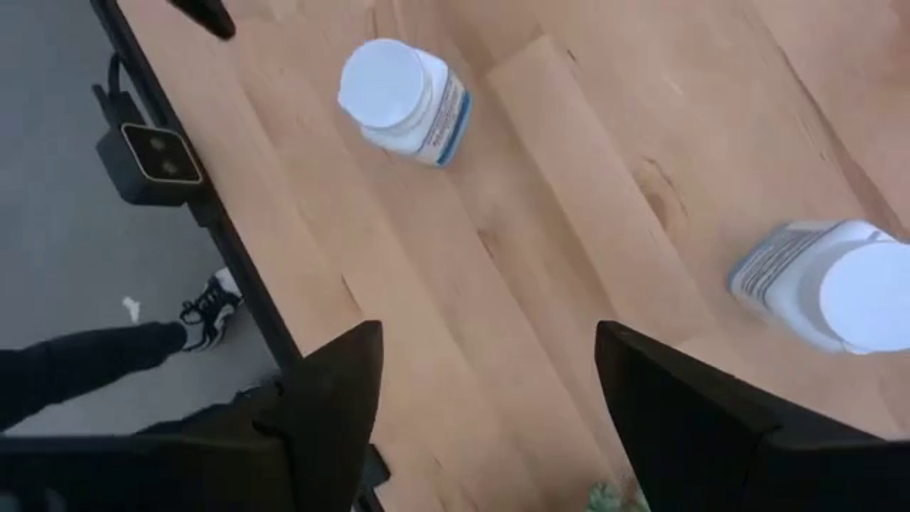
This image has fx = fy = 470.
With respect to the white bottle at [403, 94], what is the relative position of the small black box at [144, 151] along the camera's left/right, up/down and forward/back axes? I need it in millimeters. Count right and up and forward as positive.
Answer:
-173, -4, +88
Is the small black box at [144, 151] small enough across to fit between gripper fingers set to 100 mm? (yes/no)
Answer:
Yes.
